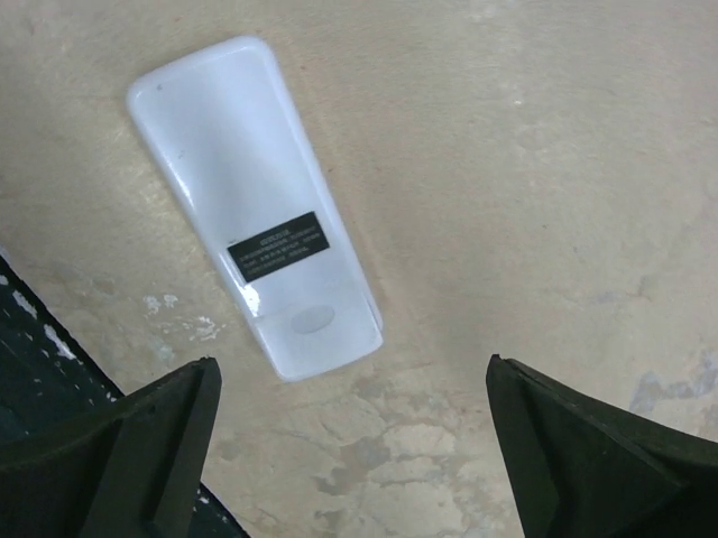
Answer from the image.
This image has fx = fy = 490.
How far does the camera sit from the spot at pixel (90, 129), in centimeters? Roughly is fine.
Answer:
18 cm, roughly.
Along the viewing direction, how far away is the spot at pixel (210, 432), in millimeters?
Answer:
It's about 135 mm away.
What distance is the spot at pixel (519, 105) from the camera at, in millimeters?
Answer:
Somewhere near 202 mm.
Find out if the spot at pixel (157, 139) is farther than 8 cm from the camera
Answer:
yes
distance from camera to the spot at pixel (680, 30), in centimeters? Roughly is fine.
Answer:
Depth: 20 cm.
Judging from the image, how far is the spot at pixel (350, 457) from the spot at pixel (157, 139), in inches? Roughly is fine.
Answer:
About 8 in.
